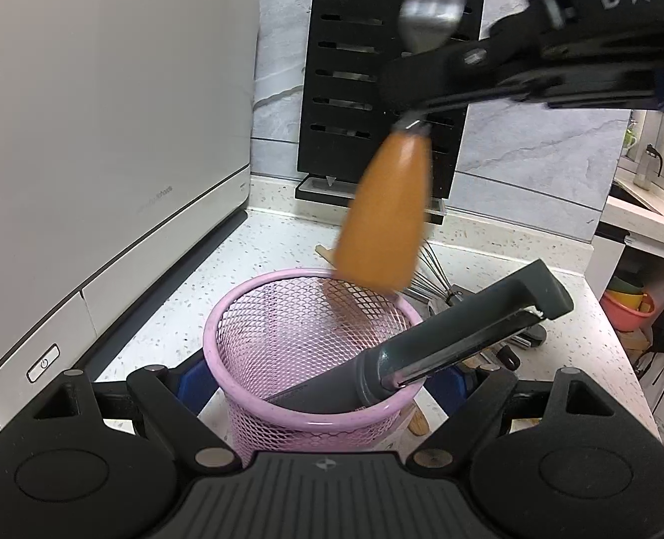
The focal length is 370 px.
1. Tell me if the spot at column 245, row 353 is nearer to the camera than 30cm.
yes
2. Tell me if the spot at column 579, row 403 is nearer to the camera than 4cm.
no
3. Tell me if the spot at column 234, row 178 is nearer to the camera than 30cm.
no
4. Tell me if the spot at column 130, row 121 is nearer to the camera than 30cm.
yes
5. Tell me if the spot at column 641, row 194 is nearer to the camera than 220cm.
yes
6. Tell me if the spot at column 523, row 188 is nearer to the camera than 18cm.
no
